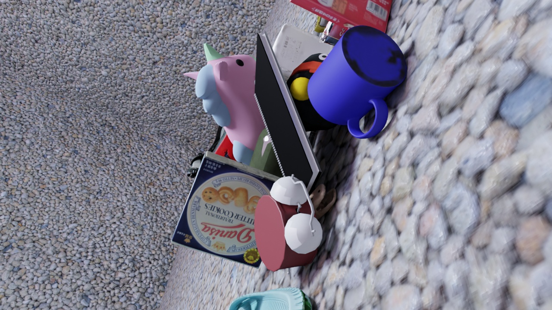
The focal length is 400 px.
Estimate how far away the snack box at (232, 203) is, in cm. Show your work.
Edge pixels: (241, 163), (214, 255)
Actual size ≈ 14.8 cm
Size in the image = √((241 − 214)² + (255 − 163)²) = 96 px
Distance from the camera = focal length × actual size / size in the image = 400 × 14.8 / 96 = 61.7 cm
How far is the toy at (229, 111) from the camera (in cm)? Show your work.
Edge pixels: (204, 43), (257, 141)
Actual size ≈ 19.9 cm
Size in the image = √((257 − 204)² + (141 − 43)²) = 111 px
Distance from the camera = focal length × actual size / size in the image = 400 × 19.9 / 111 = 71.7 cm
